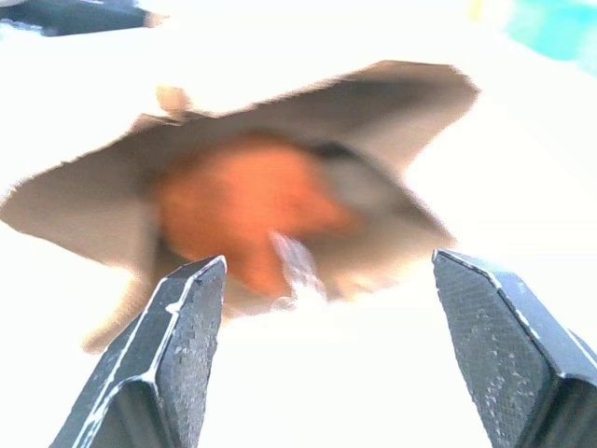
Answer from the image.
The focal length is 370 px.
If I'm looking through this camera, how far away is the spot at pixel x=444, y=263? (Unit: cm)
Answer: 9.7 cm
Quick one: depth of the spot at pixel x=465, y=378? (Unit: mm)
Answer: 86 mm
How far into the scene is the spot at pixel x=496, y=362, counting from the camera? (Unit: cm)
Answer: 7.1 cm
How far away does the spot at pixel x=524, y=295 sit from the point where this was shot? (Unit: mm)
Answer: 70 mm
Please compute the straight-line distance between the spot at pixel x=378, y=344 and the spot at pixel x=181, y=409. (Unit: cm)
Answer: 11.5 cm
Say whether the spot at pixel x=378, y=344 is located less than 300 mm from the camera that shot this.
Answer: Yes
